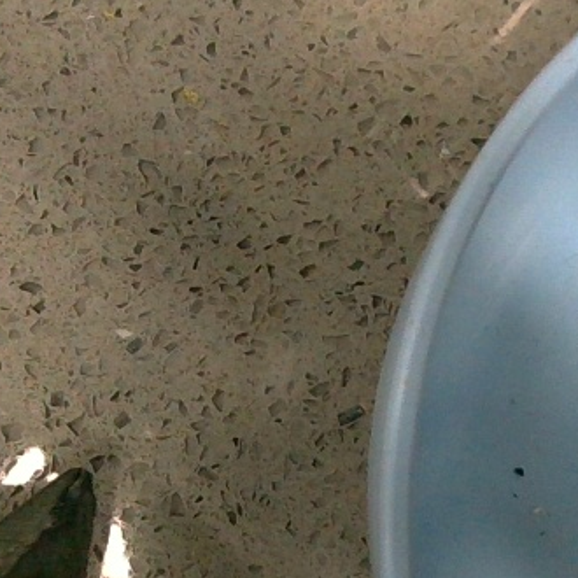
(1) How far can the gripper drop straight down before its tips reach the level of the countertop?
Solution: 1.7 cm
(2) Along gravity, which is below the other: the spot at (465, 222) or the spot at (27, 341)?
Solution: the spot at (27, 341)
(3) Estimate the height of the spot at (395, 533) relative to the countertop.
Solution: 5.4 cm
